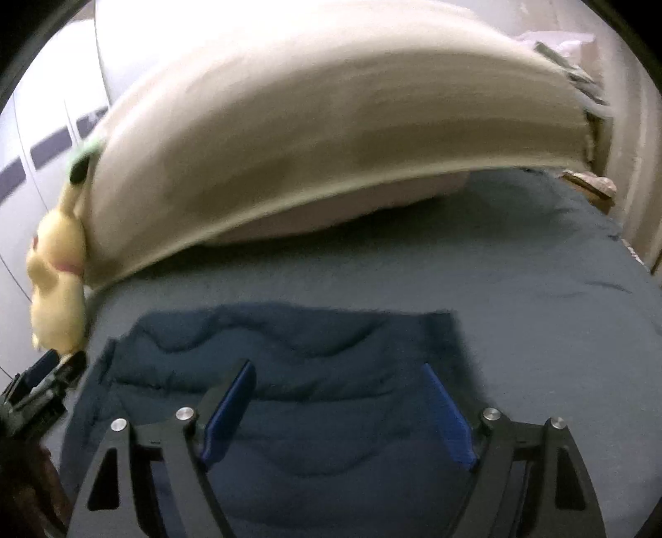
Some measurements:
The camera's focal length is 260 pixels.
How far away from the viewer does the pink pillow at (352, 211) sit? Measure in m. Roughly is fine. ~0.38 metres
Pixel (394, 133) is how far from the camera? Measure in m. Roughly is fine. ~0.24 metres
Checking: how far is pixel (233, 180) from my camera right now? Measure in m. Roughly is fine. ~0.28 metres
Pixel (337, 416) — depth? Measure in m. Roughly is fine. ~0.20 metres
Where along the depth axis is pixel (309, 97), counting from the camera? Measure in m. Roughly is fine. ~0.22 metres
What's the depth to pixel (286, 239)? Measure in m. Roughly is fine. ~0.40 metres
